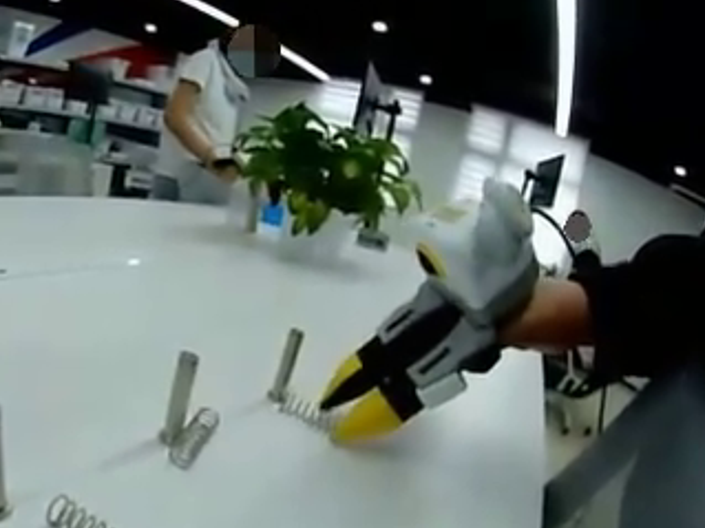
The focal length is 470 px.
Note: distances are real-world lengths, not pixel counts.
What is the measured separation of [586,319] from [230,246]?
0.76m

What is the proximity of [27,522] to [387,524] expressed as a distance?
0.20 m

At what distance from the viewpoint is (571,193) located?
472.2 cm

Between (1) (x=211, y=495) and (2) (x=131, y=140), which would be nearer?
(1) (x=211, y=495)

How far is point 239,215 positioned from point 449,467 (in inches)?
36.12

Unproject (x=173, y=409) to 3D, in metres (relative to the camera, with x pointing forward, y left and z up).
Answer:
(0.246, 0.102, -0.083)

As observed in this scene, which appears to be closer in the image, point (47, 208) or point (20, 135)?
point (47, 208)

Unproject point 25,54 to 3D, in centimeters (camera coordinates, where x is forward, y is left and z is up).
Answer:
(409.2, 347.9, 269.6)

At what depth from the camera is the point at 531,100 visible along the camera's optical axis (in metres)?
4.76

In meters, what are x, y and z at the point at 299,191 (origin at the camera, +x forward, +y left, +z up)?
(0.926, 0.101, 0.146)

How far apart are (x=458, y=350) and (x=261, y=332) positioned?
0.25 metres

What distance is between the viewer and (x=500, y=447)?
0.40 m

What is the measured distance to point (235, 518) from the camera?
20.7 centimetres

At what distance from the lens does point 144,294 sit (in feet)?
1.63

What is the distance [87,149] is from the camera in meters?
2.32

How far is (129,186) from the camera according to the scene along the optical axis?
4.59m

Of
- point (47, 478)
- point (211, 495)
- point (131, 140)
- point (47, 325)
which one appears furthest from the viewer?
point (131, 140)

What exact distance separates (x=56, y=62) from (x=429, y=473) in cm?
583.7

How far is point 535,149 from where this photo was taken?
4835 millimetres

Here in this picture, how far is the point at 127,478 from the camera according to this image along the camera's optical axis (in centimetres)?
20.4

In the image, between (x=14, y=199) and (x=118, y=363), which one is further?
(x=14, y=199)

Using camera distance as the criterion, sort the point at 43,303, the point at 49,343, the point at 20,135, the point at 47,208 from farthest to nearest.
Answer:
the point at 20,135, the point at 47,208, the point at 43,303, the point at 49,343

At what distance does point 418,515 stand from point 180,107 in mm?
1478
